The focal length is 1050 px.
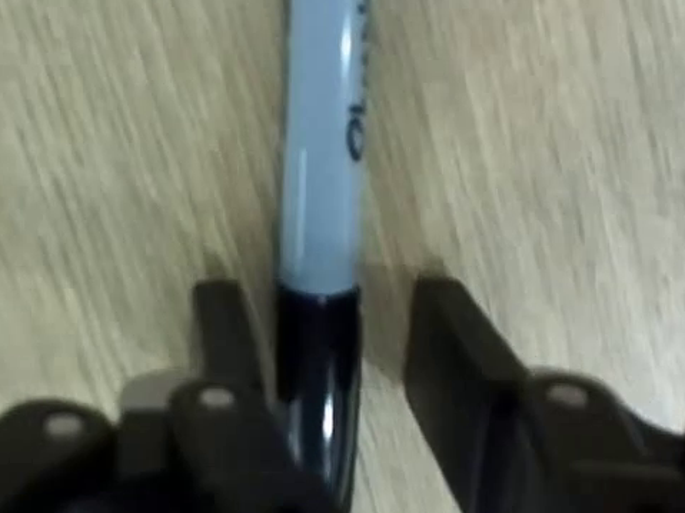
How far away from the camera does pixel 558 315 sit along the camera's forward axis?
0.169 metres

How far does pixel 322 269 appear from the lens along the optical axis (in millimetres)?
154

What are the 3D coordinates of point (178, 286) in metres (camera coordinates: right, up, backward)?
(-0.025, -0.005, -0.156)

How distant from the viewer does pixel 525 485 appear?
126mm

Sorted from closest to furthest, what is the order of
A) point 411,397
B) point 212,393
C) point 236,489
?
1. point 236,489
2. point 212,393
3. point 411,397

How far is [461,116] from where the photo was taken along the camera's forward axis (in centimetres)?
15.6

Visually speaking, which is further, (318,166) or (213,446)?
(318,166)

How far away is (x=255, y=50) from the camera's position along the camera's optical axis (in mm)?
146

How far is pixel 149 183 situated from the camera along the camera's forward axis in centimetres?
15.0

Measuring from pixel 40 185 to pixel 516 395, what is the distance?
0.231 feet

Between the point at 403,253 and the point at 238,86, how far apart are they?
0.118ft

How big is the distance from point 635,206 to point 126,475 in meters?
0.088

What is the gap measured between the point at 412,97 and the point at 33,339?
6.6 cm

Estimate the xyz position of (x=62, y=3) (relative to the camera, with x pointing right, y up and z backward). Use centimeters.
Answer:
(-3.8, 3.5, -13.9)

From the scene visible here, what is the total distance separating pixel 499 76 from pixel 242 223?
0.042 meters

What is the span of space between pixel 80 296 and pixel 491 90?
66 millimetres

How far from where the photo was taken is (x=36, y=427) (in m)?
0.114

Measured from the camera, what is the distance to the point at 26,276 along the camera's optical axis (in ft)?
0.496

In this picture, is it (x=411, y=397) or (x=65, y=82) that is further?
(x=411, y=397)

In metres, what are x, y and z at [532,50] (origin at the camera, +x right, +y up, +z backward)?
(0.026, 0.029, -0.154)

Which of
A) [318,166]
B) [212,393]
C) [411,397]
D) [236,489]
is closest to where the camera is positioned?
[236,489]

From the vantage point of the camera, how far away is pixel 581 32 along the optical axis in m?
0.155
